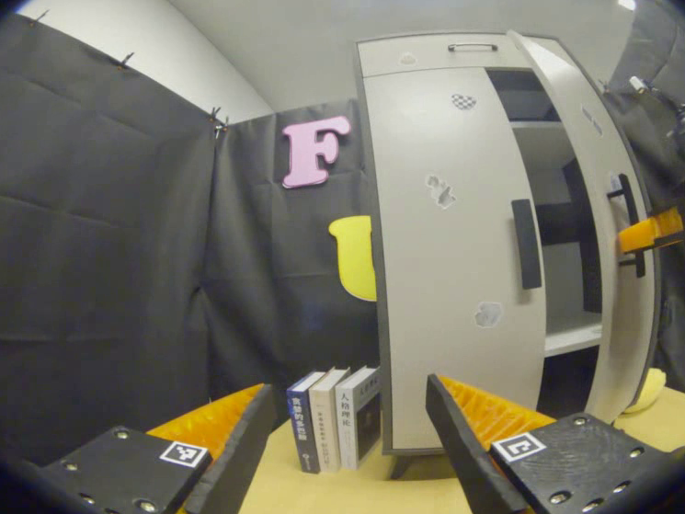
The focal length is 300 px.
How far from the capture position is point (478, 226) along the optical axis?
1.442 feet

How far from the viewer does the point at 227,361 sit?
40.40 inches

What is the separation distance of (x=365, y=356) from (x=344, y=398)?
436 millimetres

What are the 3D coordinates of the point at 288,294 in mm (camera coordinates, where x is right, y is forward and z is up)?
(-198, 1058, -158)

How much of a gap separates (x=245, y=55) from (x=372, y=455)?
2.927 m

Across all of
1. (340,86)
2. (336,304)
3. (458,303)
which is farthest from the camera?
(340,86)

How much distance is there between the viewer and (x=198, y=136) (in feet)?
3.548

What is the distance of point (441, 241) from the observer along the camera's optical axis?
0.455 meters

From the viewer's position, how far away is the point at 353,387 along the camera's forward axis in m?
0.559

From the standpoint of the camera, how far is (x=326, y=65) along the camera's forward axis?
6.836 ft

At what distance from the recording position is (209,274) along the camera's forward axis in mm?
1063

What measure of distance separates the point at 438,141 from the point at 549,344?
49.4 centimetres

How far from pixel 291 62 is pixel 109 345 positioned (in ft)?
8.590

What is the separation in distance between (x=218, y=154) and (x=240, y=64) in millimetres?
1602

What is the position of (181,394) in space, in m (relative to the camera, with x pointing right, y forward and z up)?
(-0.564, 0.825, -0.561)

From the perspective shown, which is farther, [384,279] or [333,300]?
[333,300]

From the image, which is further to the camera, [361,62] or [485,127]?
[361,62]

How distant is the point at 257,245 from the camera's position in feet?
3.590

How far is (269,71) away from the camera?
6.904 ft

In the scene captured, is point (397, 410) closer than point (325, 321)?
Yes

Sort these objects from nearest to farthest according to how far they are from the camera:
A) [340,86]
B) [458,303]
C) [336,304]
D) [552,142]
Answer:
[458,303] < [552,142] < [336,304] < [340,86]

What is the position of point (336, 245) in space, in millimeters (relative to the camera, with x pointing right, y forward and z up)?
(-20, 1041, 48)

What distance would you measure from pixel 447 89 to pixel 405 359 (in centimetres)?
58.2
